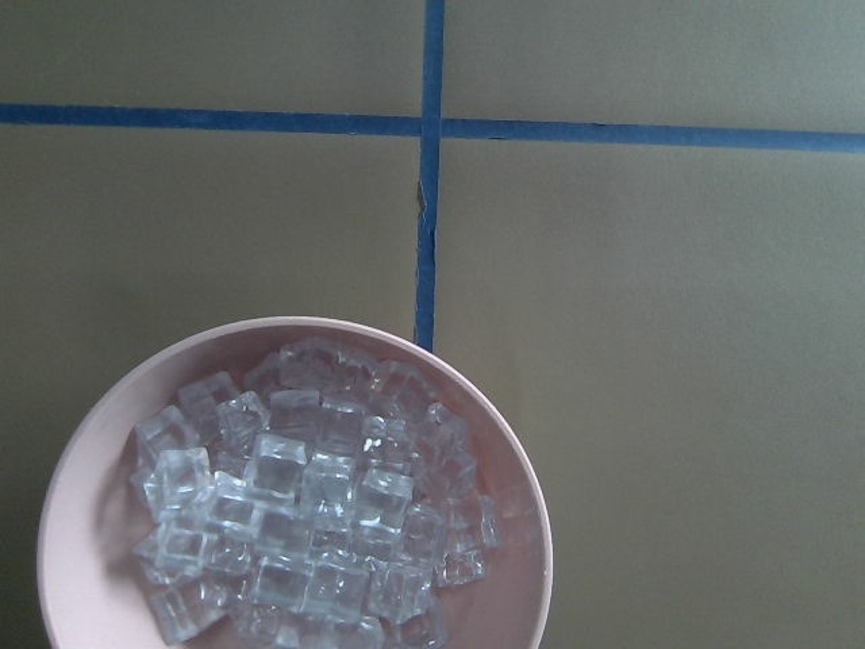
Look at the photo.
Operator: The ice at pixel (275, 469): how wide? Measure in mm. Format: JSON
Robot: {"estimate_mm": 23}
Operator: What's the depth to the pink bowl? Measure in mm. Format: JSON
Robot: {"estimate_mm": 268}
